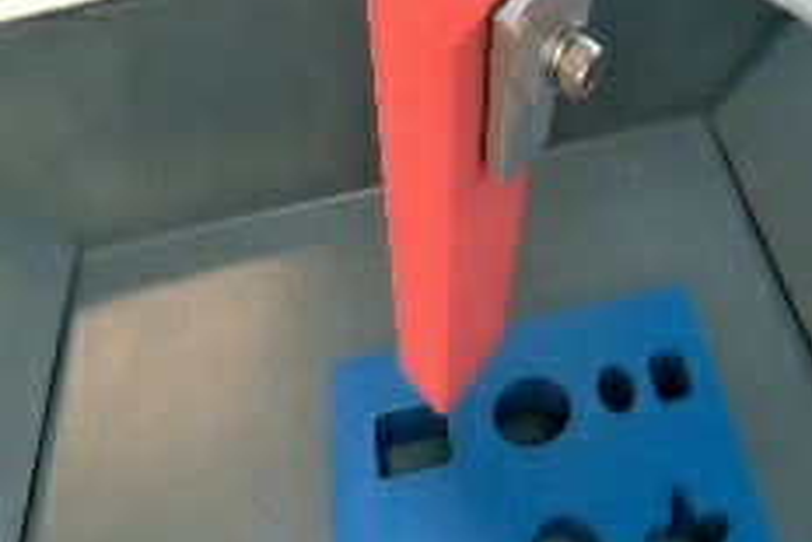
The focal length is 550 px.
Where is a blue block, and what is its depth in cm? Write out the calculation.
Location: (645, 435)
Edge pixels: (335, 489), (748, 476)
Apparent span = √((748 − 335)² + (489 − 476)²) = 413 px
Real span ≈ 22.8 cm
Depth = focal length × real span ÷ apparent span = 550 × 22.8 ÷ 413 = 30.4 cm
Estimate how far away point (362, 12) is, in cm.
38.2
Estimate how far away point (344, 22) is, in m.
0.384
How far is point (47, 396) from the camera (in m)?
0.391
